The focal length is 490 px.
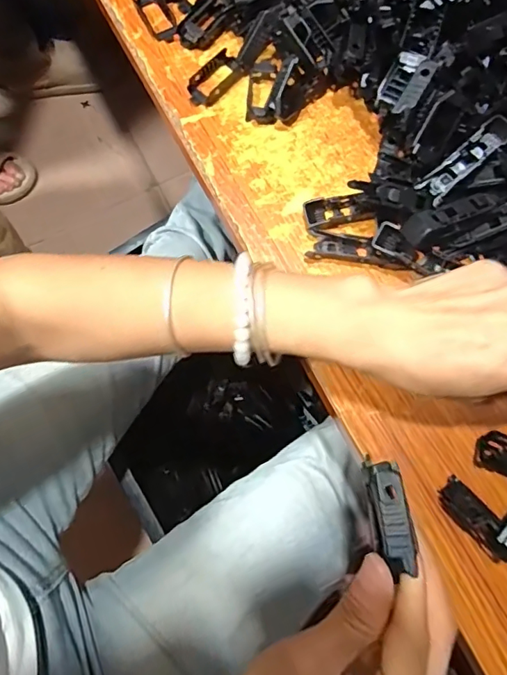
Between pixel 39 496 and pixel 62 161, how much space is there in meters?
0.753

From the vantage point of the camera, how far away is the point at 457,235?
12.54 inches

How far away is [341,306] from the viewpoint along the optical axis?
262 mm

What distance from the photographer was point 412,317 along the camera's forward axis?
25.7 centimetres

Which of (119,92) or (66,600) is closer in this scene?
(66,600)

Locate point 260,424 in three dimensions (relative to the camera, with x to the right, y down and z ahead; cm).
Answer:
(0.9, 11.7, 74.7)

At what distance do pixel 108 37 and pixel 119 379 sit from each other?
81.1 centimetres

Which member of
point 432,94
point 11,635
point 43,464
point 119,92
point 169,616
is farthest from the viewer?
point 119,92

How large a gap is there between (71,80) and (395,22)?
0.881m

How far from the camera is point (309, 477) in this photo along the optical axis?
42.8 cm

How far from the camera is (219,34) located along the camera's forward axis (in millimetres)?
362

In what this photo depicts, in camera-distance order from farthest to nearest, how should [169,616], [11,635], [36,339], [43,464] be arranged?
1. [43,464]
2. [169,616]
3. [11,635]
4. [36,339]

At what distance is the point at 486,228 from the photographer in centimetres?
31.4

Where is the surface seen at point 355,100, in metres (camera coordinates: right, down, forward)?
(0.079, -0.185, 0.358)

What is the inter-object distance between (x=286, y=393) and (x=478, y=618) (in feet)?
1.476

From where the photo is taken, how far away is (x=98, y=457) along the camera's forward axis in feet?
1.619

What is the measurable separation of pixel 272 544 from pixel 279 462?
0.224ft

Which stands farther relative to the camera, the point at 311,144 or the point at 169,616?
the point at 169,616

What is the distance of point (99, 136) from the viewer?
96.2 centimetres

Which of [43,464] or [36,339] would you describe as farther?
[43,464]

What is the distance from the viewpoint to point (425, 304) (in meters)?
0.258

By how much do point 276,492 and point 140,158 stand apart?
2.539ft

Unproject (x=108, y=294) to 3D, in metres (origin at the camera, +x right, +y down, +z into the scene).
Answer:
(-0.077, -0.025, 0.261)
